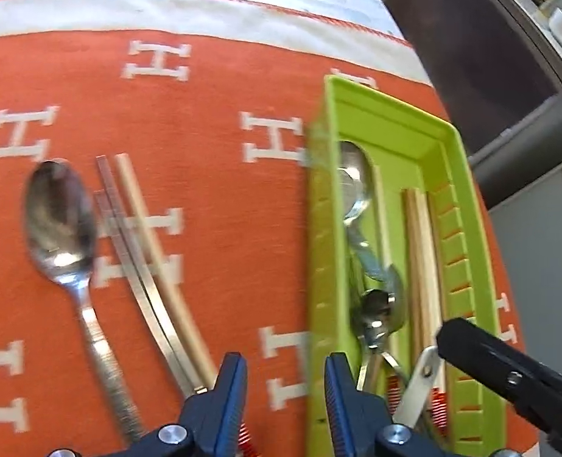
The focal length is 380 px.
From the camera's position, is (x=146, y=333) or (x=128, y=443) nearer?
(x=128, y=443)

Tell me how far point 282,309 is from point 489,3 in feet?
2.50

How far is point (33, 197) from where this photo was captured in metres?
0.16

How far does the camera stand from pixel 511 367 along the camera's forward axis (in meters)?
0.12

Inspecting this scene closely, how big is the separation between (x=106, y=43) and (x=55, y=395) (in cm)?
24.5

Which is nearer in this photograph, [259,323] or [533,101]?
[259,323]

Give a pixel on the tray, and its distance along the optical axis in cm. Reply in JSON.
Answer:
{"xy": [455, 195], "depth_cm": 25.7}

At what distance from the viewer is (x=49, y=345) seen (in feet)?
0.50

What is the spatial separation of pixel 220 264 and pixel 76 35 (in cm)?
21.9

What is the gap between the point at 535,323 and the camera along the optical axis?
21.76 inches

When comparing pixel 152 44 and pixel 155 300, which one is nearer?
pixel 155 300

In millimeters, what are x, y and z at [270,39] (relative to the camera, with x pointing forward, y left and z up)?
(306, 10, 170)

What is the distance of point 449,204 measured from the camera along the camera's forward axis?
261 mm

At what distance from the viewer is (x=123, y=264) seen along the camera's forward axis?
18.1 cm

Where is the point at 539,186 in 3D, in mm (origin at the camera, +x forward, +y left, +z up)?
(559, -464, 87)

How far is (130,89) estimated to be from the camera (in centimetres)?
23.1

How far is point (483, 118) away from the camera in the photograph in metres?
0.65

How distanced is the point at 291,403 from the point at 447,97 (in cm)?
75.1

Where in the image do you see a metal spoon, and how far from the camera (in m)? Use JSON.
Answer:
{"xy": [59, 226], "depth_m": 0.162}

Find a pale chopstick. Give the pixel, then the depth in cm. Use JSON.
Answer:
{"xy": [160, 269], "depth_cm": 18.6}
